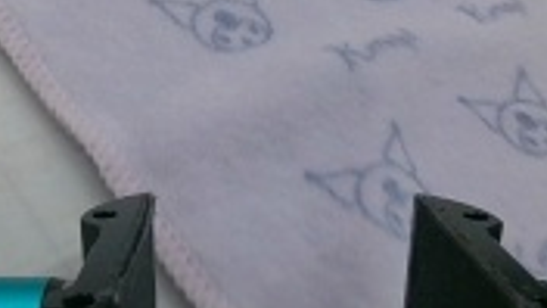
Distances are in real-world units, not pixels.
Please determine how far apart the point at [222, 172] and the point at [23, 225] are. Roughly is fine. approximately 4 centimeters
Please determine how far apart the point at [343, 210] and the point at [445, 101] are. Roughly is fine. approximately 6 centimeters
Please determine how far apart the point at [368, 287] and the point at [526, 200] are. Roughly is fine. approximately 6 centimeters
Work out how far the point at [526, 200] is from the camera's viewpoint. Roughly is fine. approximately 16 centimeters
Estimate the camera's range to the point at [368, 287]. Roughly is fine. approximately 12 centimeters
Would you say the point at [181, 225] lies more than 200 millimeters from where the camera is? nope
